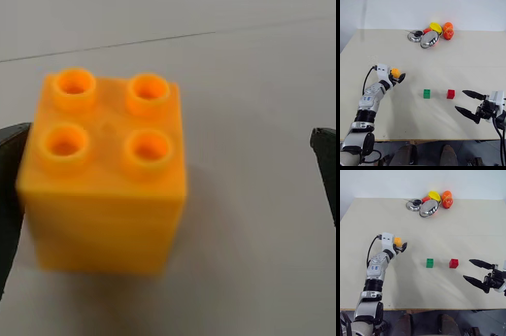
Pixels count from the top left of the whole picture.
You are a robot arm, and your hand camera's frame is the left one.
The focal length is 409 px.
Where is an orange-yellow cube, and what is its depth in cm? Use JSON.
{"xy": [103, 174], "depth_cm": 8.1}
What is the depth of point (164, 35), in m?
0.175
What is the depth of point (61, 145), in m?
0.085
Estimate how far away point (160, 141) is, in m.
0.083
